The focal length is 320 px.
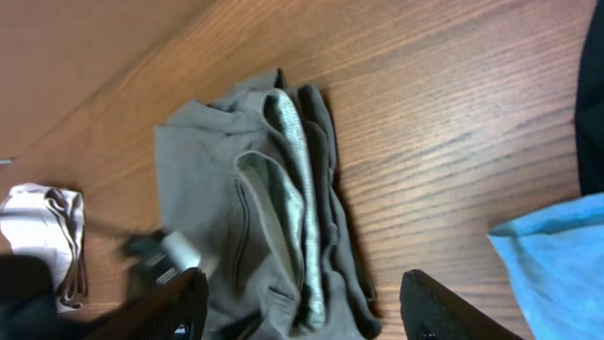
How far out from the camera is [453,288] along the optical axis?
0.269 m

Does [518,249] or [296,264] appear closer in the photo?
[518,249]

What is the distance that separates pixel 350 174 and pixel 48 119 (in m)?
0.649

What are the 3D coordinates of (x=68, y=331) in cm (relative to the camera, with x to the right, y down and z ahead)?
(-14.9, 10.3, 20.0)

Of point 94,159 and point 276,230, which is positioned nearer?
point 276,230

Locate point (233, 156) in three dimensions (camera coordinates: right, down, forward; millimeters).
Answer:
(-84, -17, 386)

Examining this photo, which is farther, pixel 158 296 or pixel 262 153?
pixel 262 153

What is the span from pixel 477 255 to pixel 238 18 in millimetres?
362

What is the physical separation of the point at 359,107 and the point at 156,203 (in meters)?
0.352

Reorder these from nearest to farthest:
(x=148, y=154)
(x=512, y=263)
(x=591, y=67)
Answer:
1. (x=591, y=67)
2. (x=512, y=263)
3. (x=148, y=154)

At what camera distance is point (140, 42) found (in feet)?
1.540

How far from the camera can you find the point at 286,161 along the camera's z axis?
0.314m

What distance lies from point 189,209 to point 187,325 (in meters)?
0.378

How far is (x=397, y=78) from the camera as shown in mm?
286

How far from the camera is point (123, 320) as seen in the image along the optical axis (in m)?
0.061

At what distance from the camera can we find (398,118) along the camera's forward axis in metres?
0.287

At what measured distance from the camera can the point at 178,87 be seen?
448 mm

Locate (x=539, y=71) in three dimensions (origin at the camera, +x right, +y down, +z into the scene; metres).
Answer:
(0.176, -0.073, 0.231)

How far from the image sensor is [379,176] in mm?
299

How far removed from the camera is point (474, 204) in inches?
10.13

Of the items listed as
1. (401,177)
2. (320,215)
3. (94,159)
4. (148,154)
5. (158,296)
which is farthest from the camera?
(94,159)

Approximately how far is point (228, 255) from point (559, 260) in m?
0.324

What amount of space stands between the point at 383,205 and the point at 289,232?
9.4cm
